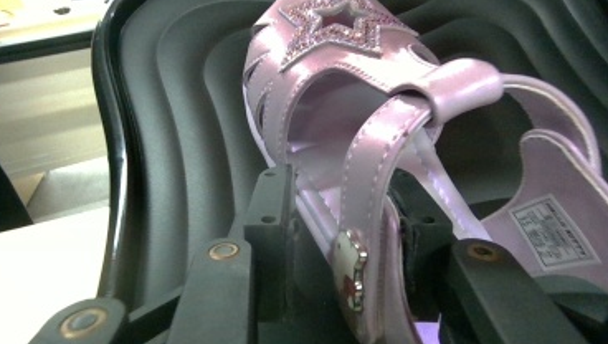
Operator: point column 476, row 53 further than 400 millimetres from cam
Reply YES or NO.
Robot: NO.
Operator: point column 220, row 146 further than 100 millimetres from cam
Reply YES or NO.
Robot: YES.
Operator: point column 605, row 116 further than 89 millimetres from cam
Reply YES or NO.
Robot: YES.
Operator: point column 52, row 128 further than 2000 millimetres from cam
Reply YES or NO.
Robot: NO.
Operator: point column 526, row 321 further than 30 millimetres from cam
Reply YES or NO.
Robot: YES.
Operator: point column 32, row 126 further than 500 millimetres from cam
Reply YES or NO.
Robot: YES.
